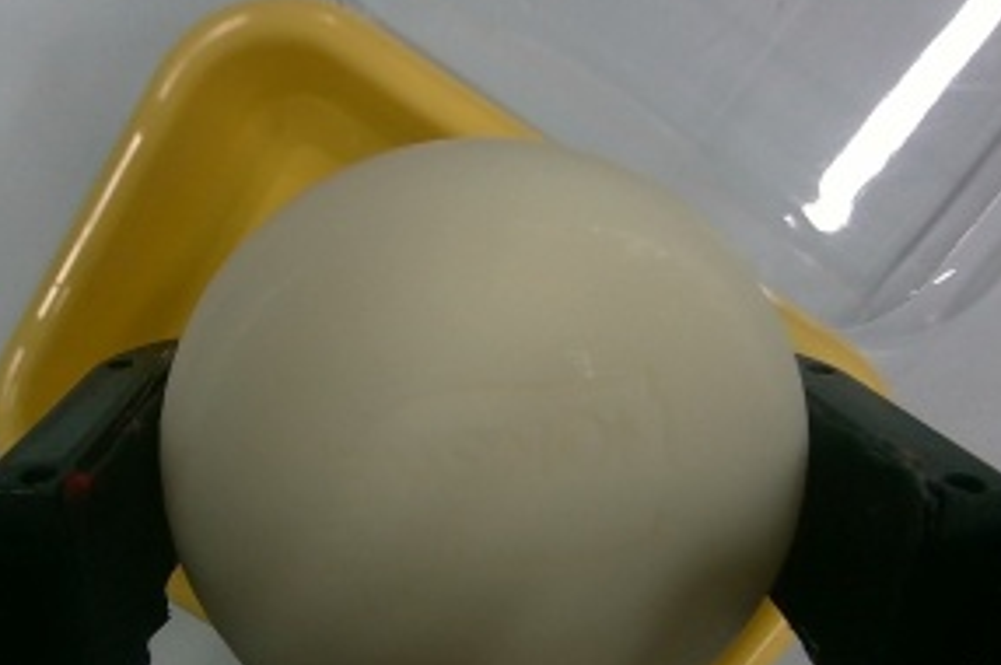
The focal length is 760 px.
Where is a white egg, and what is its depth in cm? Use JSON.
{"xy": [484, 418], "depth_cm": 7.2}
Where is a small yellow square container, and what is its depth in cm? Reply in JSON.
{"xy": [288, 92], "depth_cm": 12.9}
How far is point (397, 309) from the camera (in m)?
0.071
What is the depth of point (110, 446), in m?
0.076
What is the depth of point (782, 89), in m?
0.139
